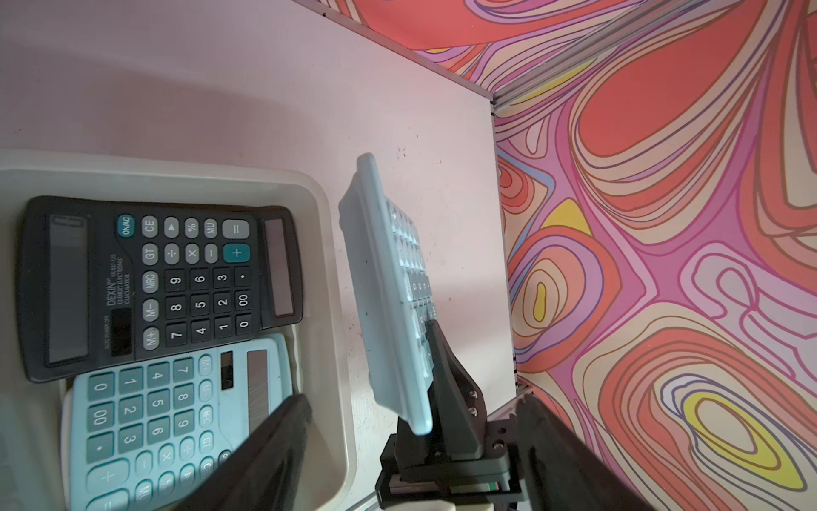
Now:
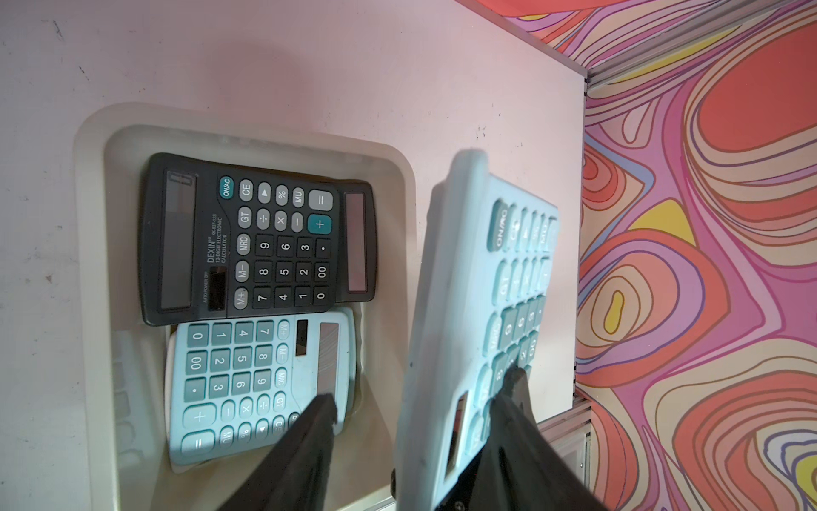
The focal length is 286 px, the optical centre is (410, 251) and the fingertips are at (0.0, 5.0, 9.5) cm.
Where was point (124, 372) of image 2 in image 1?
[6, 444]
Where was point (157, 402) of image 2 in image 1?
[52, 471]
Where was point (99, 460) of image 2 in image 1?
out of view
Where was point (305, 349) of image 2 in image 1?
[231, 382]
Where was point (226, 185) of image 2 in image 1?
[125, 223]
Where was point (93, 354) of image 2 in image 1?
out of view
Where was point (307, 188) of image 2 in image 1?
[220, 218]
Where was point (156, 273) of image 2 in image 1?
[42, 324]
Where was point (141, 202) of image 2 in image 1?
[18, 250]
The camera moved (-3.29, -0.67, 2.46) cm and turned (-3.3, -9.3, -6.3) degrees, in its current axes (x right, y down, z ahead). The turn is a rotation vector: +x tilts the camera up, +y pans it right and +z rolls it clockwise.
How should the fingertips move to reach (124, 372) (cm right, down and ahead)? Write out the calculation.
In image 1: (6, 444)
Lens distortion: small, but non-square pixels can throw off triangulation
Depth: about 17.6 cm
Right of the camera: about -17.6 cm
Down from the camera: about 7.0 cm
Offset = (right, down, depth) - fingertips = (-17.6, 7.0, 17.6) - (0.0, 5.0, 9.5) = (-17.6, 2.0, 8.1) cm
If I closed now, would that point be between the fingertips? no
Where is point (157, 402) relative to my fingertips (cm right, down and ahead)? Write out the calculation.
In image 1: (52, 471)
Lens distortion: small, but non-square pixels can throw off triangulation
Depth: about 22.8 cm
Right of the camera: about -20.2 cm
Down from the camera: about 11.3 cm
Offset = (right, down, depth) - fingertips = (-20.2, 11.3, 22.8) - (0.0, 5.0, 9.5) = (-20.2, 6.3, 13.3) cm
If I closed now, would that point be between the fingertips? no
